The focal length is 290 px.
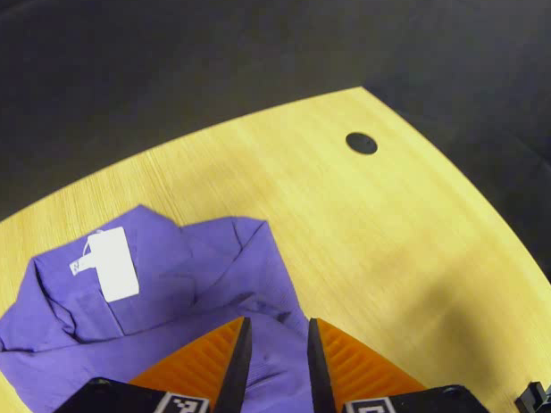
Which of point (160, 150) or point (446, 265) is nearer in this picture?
point (446, 265)

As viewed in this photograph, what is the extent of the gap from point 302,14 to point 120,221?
360 millimetres

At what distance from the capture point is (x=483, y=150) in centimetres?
51.2

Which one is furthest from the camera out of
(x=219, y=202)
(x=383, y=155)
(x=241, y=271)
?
(x=383, y=155)

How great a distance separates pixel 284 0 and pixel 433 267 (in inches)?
16.19

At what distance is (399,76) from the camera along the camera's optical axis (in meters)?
0.484

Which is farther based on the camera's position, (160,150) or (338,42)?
(160,150)

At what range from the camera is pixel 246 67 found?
0.320m

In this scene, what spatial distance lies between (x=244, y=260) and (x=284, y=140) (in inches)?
8.89

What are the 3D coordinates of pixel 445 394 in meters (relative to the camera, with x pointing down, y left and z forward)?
(0.067, -0.054, 0.059)

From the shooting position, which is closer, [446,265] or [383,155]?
[446,265]

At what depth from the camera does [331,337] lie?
4.65 inches

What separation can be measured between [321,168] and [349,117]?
0.152 metres

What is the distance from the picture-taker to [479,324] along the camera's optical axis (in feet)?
0.973

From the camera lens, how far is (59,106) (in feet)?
0.679

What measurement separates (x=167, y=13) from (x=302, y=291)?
13.77 inches

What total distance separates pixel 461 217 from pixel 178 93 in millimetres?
456

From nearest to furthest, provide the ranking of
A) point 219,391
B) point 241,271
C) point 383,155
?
point 219,391
point 241,271
point 383,155

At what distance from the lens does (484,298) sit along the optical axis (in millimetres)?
318

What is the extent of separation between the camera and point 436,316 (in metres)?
0.301

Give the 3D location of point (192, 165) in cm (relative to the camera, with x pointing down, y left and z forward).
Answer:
(-6.7, 11.8, 39.1)

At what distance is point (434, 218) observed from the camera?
38.1 cm

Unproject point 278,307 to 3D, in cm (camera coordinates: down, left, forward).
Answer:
(12.2, -0.3, 28.8)
